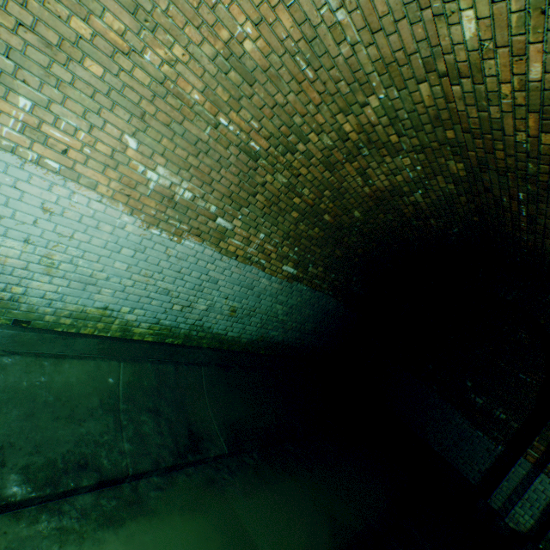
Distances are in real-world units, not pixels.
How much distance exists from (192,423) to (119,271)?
7.25 ft

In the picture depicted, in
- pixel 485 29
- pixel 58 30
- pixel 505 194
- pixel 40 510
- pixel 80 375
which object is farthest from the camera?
pixel 505 194

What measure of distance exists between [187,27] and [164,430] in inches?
164

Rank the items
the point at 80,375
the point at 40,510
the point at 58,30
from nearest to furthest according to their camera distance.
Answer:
the point at 58,30 → the point at 40,510 → the point at 80,375

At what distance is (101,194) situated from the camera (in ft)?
9.23

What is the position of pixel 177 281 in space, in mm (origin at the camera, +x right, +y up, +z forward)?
(-1336, -88, 3768)

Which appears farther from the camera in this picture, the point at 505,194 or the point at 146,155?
the point at 505,194

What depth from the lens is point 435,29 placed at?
2092 millimetres

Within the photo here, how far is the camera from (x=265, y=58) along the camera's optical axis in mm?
2518

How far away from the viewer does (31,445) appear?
2486 mm

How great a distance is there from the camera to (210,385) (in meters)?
4.41

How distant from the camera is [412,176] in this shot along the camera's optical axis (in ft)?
12.8

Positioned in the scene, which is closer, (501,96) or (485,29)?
(485,29)

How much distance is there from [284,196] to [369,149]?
4.08 ft

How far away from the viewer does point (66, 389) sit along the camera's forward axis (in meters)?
3.00

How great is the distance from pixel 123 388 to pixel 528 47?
4849 mm

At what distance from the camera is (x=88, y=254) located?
3.00 metres

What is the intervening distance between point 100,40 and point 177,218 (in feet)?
5.49

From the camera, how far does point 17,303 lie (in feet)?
9.26

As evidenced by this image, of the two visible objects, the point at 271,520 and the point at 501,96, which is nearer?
the point at 501,96

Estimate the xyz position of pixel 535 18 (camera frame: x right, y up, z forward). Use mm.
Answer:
(1532, 1507, 1615)

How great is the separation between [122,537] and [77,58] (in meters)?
4.02

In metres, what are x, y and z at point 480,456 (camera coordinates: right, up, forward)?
(4.22, -3.73, 5.64)
